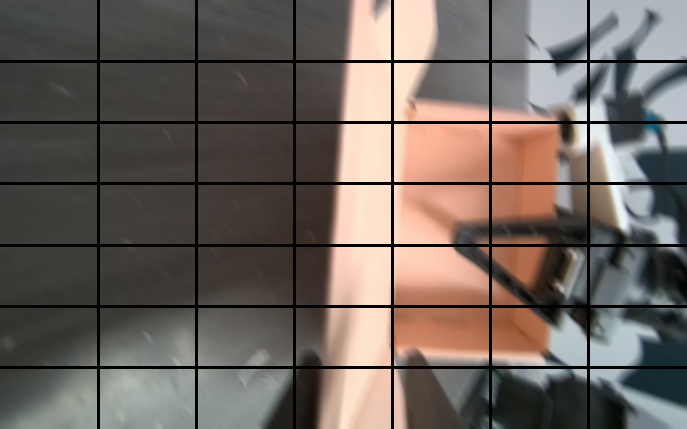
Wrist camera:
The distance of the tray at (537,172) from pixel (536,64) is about 20 inches.
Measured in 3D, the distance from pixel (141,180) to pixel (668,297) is 12 inches.
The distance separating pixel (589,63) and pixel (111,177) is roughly 28 inches.
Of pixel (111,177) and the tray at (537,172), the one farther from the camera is the tray at (537,172).
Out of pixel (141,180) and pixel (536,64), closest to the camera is pixel (141,180).
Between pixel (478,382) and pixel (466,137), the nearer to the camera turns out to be pixel (466,137).
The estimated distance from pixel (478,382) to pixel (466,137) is 13 inches.
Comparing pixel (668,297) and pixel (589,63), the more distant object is pixel (589,63).
